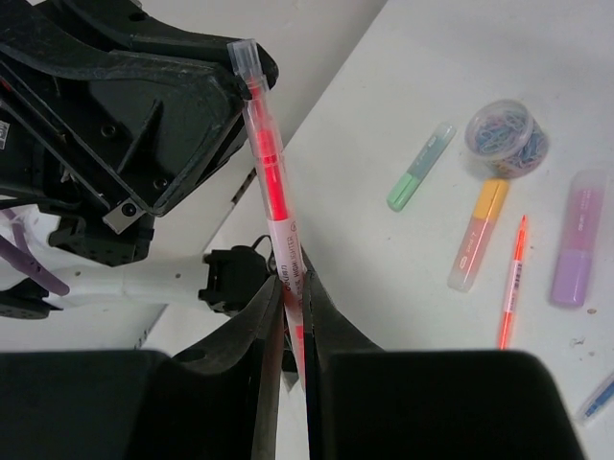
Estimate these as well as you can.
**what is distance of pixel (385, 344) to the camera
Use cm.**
43.0

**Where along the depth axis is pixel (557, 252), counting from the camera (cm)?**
32.7

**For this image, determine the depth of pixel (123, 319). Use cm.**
91.0

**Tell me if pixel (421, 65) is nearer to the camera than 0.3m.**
No.

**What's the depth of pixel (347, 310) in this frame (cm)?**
48.5

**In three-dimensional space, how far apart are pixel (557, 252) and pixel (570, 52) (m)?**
0.204

